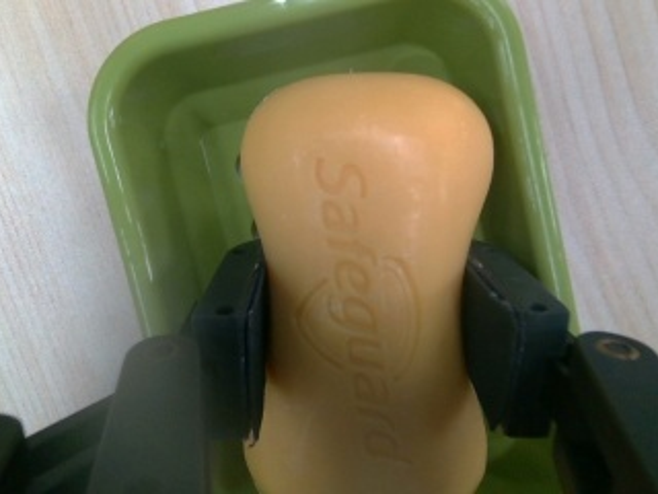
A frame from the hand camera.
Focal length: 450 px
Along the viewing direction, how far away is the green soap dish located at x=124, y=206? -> Around 9.3 cm.
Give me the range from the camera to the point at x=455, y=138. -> Around 7.3 cm.
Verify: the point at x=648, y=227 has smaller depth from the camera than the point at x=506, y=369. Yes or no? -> No.
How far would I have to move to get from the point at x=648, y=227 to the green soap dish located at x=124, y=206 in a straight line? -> Around 14.2 cm.
